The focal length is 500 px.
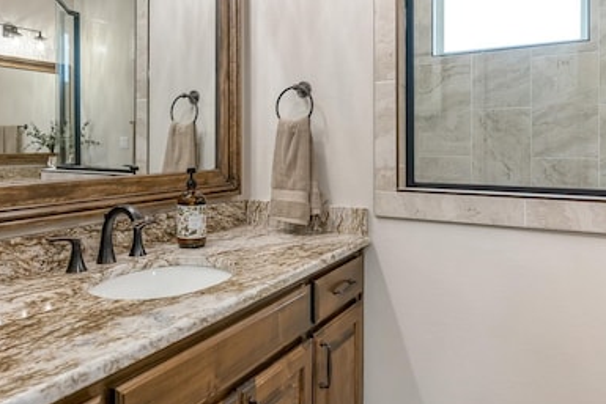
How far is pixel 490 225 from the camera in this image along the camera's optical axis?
174 centimetres

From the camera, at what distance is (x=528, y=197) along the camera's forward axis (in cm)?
168

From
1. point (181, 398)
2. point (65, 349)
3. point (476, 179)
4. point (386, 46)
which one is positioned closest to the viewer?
point (65, 349)

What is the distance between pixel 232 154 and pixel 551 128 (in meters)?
1.67

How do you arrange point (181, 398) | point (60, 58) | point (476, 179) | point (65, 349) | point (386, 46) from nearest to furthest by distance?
point (65, 349) → point (181, 398) → point (60, 58) → point (386, 46) → point (476, 179)

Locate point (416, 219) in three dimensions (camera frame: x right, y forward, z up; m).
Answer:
(0.40, 1.84, -0.06)

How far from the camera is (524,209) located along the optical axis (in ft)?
5.50

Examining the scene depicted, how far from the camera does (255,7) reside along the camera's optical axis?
6.76 ft

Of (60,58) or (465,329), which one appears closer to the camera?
(60,58)

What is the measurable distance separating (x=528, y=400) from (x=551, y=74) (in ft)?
5.32

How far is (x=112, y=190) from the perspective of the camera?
1.54m

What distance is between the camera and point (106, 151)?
154 centimetres

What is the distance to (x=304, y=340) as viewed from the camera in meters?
1.51

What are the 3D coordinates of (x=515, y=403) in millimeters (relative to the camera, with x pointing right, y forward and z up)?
(700, 1776, -661)

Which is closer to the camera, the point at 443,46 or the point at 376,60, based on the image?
the point at 376,60

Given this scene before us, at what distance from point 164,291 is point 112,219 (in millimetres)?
264

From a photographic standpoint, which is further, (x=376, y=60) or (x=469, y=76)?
(x=469, y=76)

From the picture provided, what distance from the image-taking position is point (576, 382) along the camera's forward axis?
5.53ft

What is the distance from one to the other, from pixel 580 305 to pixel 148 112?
5.08 feet

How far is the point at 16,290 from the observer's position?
1169 millimetres

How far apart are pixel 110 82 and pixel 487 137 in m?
1.95

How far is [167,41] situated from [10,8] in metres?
0.61

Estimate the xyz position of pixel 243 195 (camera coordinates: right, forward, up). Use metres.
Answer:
(-0.27, 2.17, 0.03)
